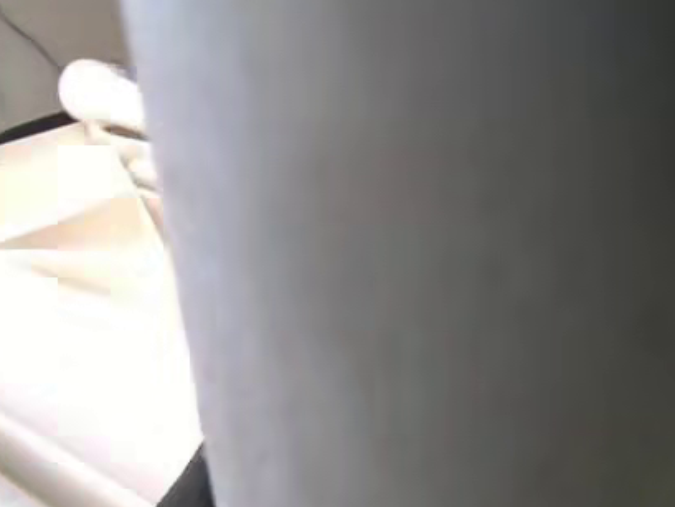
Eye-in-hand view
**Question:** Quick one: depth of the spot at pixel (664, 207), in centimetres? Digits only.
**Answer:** 4.1

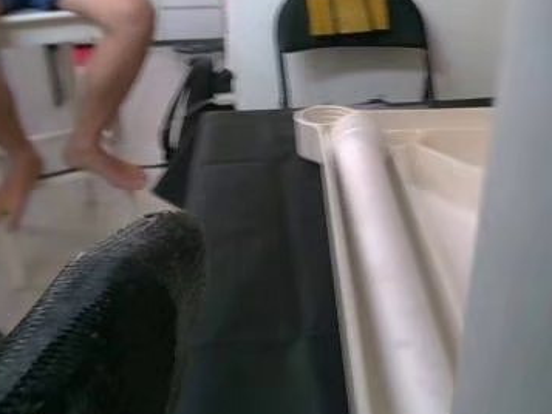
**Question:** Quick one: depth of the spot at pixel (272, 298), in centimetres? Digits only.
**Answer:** 41.1

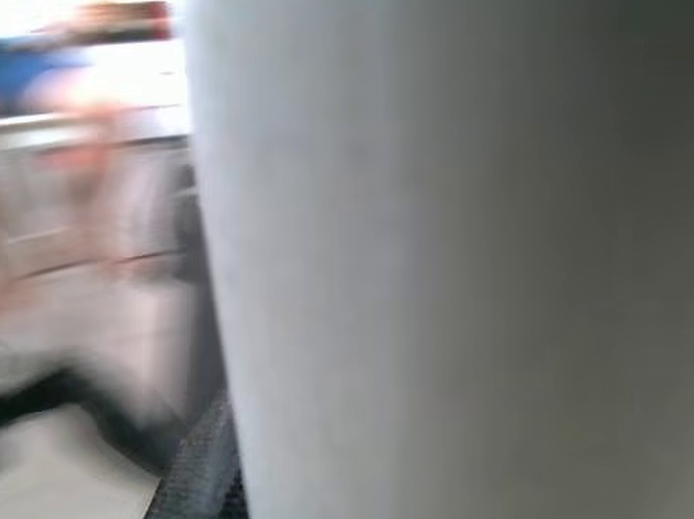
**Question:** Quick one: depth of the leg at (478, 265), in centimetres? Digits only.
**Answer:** 4.4

